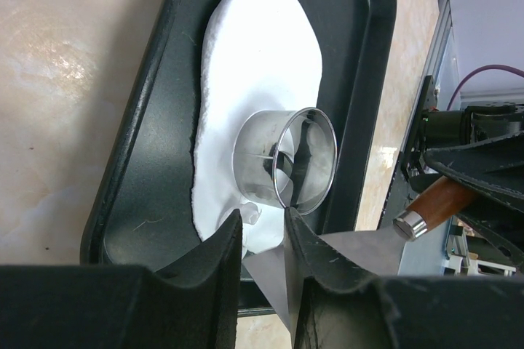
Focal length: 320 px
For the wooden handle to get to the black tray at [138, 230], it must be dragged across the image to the left.
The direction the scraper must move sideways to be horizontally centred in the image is left.
